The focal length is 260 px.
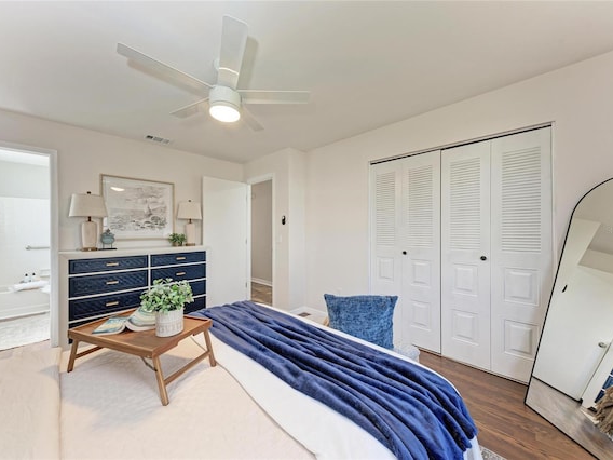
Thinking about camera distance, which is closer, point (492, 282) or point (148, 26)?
point (148, 26)

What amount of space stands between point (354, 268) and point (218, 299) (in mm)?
2124

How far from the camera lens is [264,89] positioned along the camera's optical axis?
217cm

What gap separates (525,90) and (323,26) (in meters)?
1.82

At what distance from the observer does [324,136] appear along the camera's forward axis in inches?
133

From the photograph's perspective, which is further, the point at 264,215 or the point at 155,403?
the point at 264,215

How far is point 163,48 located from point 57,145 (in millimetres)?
2178

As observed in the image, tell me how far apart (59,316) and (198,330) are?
238cm

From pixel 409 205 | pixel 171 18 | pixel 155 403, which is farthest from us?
pixel 409 205

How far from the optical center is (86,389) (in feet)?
3.62

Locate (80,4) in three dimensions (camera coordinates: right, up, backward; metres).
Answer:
(-1.22, 1.21, -1.35)

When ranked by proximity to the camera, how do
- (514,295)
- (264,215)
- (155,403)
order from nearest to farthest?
(155,403) < (514,295) < (264,215)

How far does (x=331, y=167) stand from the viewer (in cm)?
367

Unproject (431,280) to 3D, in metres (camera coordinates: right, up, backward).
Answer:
(1.29, -0.53, -2.74)

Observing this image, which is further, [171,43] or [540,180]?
[540,180]

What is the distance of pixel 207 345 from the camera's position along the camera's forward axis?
135 centimetres

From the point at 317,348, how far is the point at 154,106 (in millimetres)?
2647

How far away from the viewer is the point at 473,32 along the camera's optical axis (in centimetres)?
165

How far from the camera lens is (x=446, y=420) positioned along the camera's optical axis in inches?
40.9

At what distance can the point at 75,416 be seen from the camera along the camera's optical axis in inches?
37.0

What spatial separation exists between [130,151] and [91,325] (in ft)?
9.01

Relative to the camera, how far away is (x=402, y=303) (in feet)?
9.72

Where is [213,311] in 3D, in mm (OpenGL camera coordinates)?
(-754, -654, -2047)
